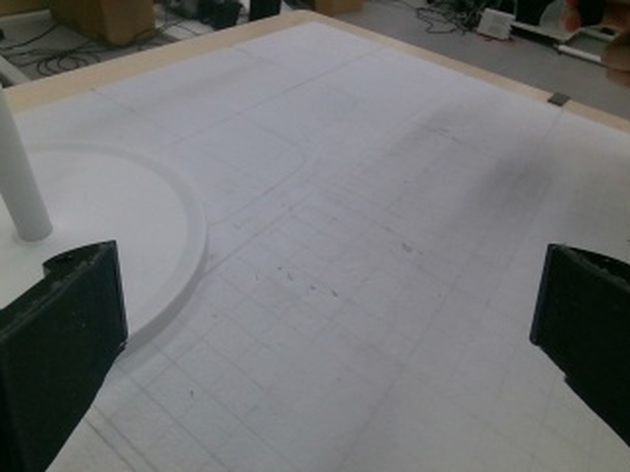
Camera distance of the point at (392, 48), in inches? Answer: 25.1 in
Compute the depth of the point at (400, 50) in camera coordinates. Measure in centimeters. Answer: 63.4 cm
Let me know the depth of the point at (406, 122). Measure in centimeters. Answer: 45.9 cm
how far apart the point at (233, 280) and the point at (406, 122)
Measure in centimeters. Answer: 28.7 cm
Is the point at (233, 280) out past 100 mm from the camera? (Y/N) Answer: Y
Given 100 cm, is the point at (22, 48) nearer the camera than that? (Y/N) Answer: N
